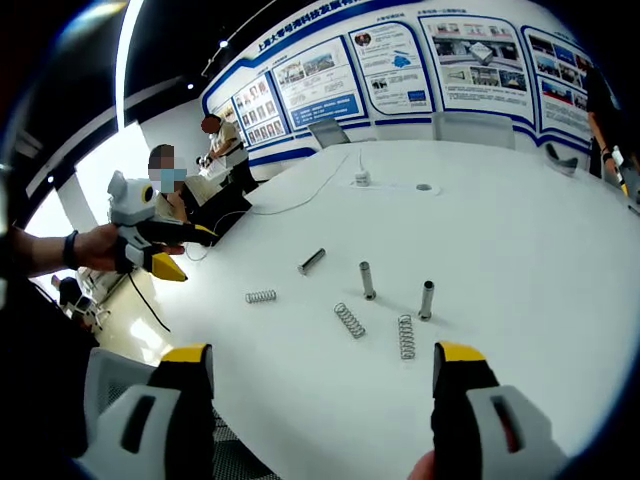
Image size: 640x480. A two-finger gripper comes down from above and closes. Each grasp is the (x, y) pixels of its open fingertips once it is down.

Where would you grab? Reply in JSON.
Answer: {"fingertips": [[296, 276], [329, 247]]}

